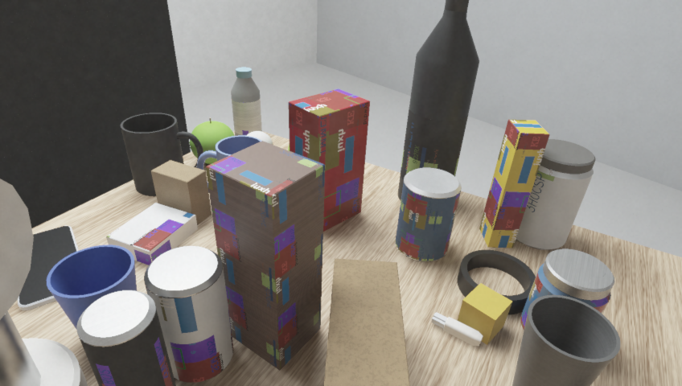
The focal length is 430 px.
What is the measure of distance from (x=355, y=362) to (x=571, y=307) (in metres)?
0.211

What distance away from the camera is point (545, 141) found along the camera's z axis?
53.1 cm

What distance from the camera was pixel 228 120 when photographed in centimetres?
281.3

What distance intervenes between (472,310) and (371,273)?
12.7cm

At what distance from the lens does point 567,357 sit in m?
0.343

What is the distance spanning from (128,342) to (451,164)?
1.633 feet

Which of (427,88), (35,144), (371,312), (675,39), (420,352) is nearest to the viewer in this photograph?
(371,312)

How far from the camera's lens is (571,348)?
0.410 metres

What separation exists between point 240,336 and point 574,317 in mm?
330

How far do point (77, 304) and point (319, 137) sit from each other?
313mm

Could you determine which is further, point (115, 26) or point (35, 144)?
point (115, 26)

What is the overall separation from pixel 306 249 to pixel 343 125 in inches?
8.89

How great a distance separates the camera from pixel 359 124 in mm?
587

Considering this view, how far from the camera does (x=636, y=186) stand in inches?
90.23

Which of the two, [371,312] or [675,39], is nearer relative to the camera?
[371,312]

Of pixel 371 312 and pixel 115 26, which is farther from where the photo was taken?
pixel 115 26

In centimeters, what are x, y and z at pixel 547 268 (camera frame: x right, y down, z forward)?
(21.2, 7.7, 44.3)

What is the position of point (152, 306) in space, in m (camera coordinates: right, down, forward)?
(-0.143, 0.086, 0.326)

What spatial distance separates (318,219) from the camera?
1.293 feet

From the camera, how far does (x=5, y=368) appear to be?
325 mm

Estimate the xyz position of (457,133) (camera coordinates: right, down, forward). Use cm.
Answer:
(16.9, -8.7, 62.8)

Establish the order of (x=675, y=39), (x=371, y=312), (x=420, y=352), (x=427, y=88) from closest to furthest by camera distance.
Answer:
(x=371, y=312) < (x=420, y=352) < (x=427, y=88) < (x=675, y=39)

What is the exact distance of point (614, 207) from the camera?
2.103 metres
